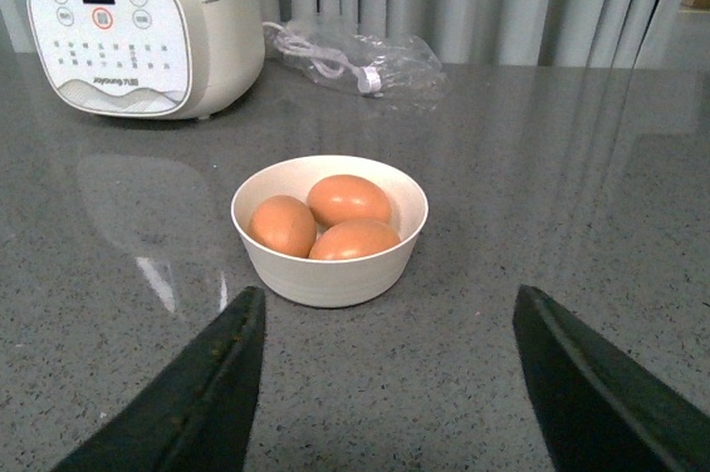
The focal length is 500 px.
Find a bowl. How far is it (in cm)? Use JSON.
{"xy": [316, 283], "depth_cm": 26.8}
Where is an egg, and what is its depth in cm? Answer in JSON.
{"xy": [282, 222], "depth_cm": 29.6}
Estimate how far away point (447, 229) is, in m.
0.360
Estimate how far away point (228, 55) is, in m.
0.488
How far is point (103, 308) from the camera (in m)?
0.290
